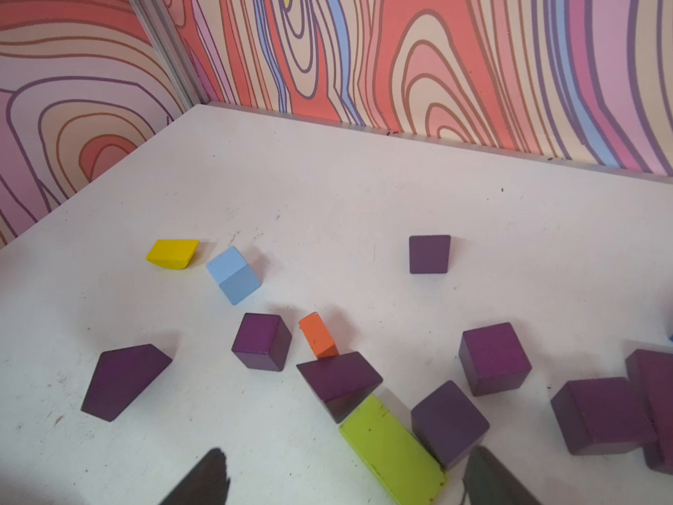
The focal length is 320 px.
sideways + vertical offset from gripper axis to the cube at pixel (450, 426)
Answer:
Right 56 millimetres, down 52 millimetres.
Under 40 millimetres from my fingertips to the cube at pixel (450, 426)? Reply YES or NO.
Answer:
NO.
